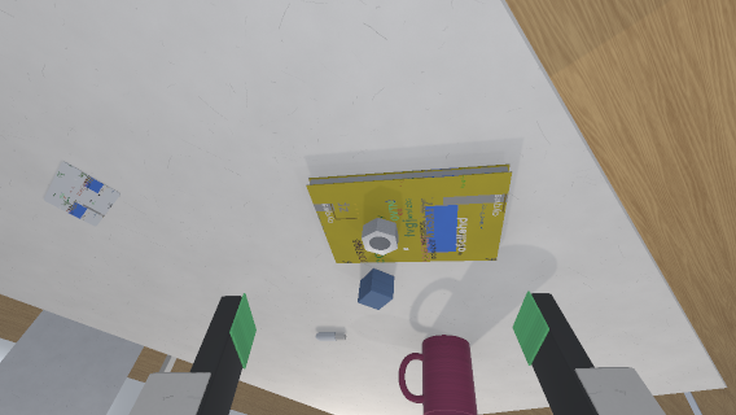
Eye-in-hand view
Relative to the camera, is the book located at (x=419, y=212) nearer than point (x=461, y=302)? Yes
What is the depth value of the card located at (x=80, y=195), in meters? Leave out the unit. 0.354
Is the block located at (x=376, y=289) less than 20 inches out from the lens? Yes
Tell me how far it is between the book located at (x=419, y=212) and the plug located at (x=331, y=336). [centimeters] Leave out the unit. 31.3
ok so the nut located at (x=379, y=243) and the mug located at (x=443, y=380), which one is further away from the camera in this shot mug
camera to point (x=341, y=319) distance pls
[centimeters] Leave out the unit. 50.3
